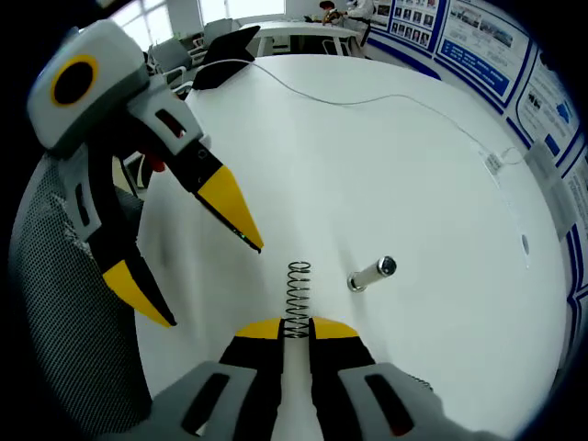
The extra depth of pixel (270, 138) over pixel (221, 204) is 5.0in.
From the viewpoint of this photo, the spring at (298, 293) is 5.8in away.
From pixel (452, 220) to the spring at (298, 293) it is 7.8in.
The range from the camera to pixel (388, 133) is 9.3in.
